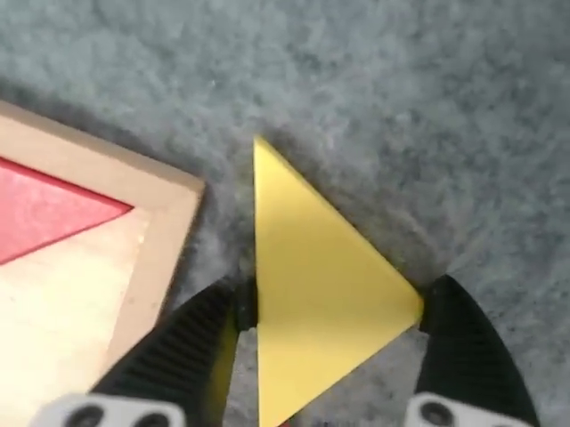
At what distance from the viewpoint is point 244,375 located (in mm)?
126

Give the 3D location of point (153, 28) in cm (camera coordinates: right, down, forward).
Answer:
(-3.1, -4.1, 9.0)

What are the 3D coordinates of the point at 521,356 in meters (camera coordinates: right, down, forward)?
(0.071, 0.044, 0.125)

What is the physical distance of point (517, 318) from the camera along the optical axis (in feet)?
0.392

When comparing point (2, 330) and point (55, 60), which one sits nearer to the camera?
point (55, 60)

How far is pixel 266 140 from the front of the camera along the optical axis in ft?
0.326

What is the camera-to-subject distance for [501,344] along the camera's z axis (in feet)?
0.299

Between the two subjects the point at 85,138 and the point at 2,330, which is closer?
the point at 85,138

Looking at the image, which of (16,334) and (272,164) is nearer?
(272,164)

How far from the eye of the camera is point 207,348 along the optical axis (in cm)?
8.9

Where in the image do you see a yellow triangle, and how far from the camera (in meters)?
[312, 303], 0.110 meters

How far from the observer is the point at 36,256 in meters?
0.108

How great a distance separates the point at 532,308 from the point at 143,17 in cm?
12.9

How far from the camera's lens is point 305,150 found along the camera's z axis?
0.100 metres

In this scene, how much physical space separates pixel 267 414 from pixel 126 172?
3.40 inches

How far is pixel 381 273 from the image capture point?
0.107 metres

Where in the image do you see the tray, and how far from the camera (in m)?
[170, 223], 0.097 m

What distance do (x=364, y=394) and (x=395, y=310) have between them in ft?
0.123

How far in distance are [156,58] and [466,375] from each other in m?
0.096
